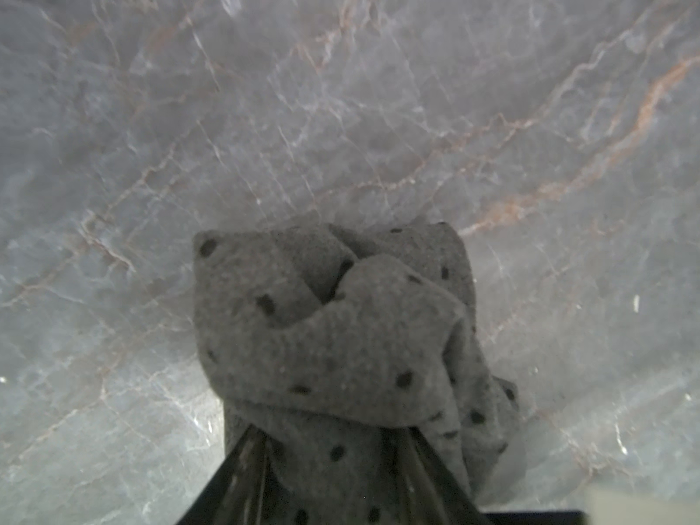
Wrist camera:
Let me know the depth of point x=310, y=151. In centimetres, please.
Roughly 10 centimetres.
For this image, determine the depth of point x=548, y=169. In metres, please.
About 0.13 metres from the camera.
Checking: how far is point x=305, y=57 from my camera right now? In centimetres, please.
That's 9 centimetres.
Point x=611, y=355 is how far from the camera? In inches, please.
Close to 6 inches.
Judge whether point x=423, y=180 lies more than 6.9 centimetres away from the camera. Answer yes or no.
yes
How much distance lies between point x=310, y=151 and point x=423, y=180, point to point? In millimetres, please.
About 44 millimetres, straight-line.
